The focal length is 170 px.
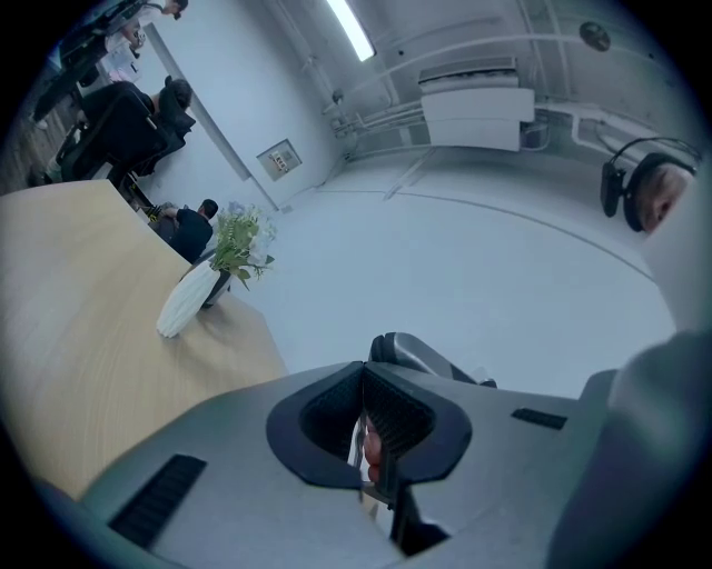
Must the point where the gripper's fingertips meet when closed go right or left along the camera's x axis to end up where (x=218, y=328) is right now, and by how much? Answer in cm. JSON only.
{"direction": "left", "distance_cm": 50.0}

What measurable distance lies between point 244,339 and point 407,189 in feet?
5.034

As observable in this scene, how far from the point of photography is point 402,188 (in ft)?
4.464

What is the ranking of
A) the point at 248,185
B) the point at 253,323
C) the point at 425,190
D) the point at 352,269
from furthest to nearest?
the point at 248,185 → the point at 425,190 → the point at 352,269 → the point at 253,323

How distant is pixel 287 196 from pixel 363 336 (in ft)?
8.579

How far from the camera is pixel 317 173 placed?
96.86 inches

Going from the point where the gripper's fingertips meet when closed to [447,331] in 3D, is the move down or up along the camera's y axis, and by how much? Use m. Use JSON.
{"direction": "down", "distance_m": 0.115}

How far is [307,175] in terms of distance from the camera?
2386 mm

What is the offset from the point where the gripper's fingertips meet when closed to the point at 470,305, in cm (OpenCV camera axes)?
(39.3, 2.8, 44.0)

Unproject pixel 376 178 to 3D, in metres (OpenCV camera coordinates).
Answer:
(0.185, -1.207, 1.747)

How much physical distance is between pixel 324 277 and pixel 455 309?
2.324ft

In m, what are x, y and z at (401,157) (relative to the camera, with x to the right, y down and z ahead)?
(0.533, -1.658, 1.876)

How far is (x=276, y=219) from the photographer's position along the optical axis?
7.837ft

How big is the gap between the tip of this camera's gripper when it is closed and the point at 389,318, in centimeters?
55.4

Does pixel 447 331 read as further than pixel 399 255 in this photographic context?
No

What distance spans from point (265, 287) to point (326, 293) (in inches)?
25.65

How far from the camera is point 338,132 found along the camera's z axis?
2.215 m

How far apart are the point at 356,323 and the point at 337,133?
3.095m

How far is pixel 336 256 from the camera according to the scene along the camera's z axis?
1.070 meters

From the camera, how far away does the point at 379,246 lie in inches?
37.75

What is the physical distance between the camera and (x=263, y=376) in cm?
48.8

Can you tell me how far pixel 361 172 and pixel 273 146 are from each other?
1.384m

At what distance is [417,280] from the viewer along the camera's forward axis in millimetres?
710

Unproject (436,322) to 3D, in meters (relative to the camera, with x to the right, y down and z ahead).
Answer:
(0.272, 0.144, 0.562)

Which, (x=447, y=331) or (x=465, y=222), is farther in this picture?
(x=465, y=222)

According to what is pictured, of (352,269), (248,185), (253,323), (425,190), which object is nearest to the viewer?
(253,323)
